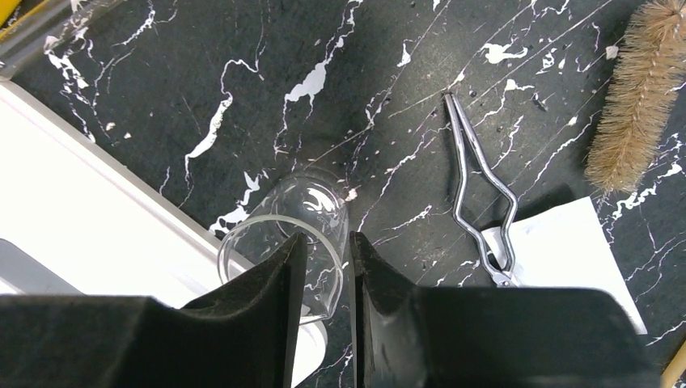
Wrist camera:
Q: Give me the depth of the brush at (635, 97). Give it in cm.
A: 16.3
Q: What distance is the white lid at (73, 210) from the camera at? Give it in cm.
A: 22.3
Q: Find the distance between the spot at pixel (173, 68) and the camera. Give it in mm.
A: 198
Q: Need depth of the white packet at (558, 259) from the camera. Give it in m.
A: 0.207
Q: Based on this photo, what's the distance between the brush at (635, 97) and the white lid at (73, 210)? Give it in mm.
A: 322
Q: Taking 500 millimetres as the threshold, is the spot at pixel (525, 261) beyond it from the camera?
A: no
